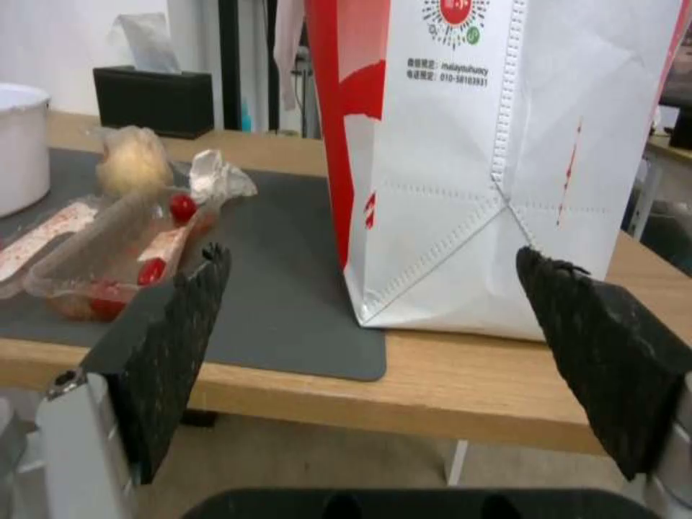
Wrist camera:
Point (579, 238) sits 11.0 in from the camera.
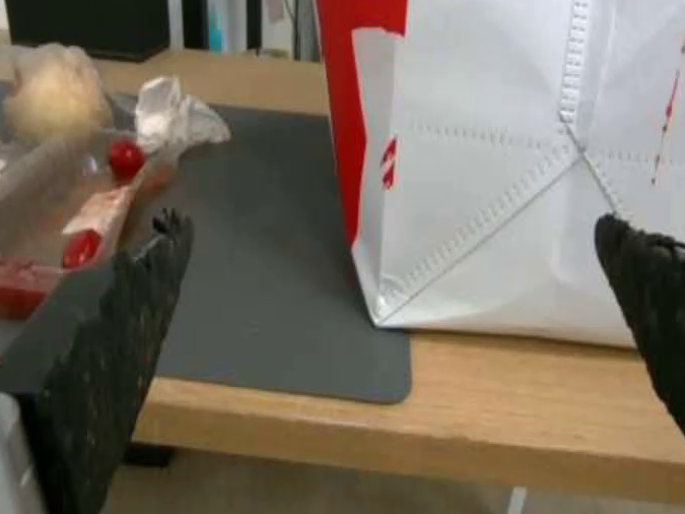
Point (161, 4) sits 32.1 in from the camera.
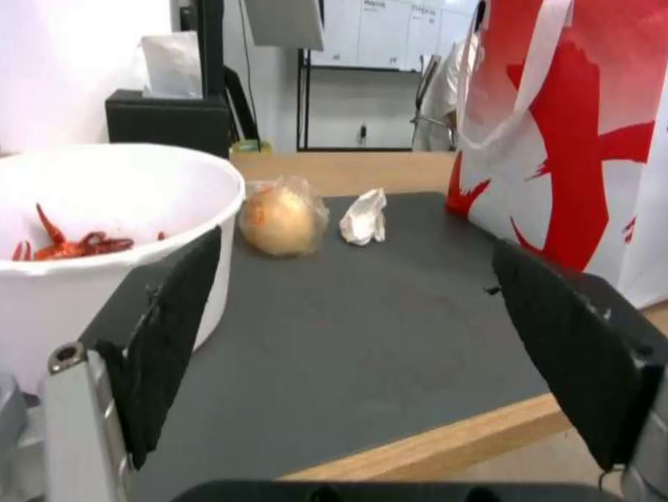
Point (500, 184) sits 18.7 in from the camera.
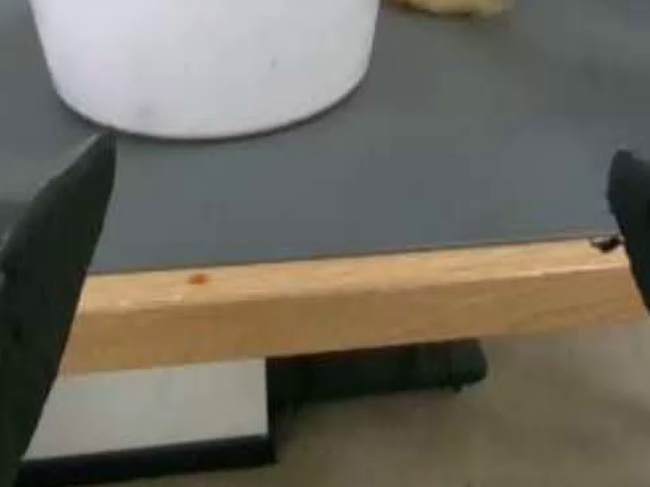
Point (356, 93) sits 14.6 in from the camera.
